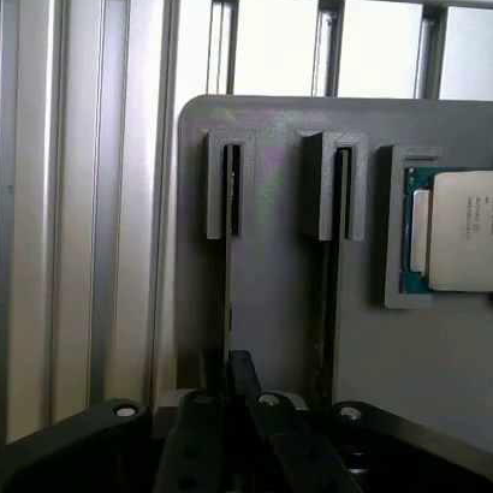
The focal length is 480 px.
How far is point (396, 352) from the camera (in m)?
0.178
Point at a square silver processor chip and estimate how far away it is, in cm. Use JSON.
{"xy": [482, 211], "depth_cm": 16.0}
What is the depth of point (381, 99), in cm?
17.1
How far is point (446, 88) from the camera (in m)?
0.178
